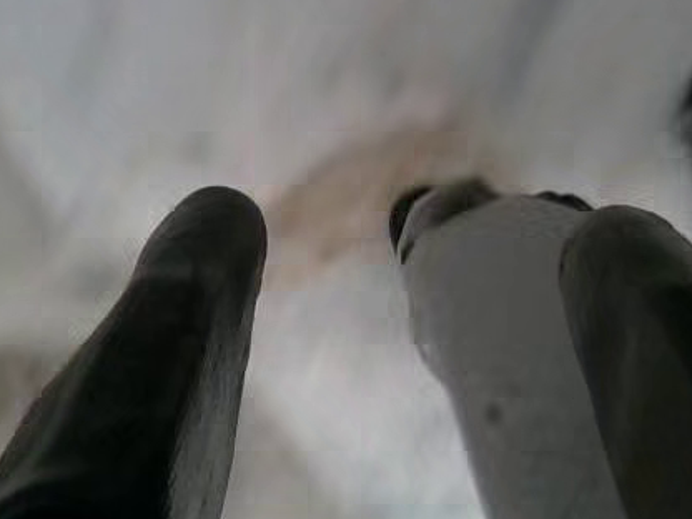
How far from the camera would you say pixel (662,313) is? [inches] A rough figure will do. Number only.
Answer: 3
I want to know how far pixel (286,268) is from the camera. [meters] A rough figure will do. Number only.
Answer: 0.61
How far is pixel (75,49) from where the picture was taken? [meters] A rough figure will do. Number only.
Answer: 0.58
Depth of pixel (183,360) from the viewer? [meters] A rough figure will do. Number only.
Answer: 0.06
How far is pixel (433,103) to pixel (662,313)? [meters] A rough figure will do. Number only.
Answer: 0.53
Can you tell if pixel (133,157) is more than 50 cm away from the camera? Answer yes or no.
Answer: yes
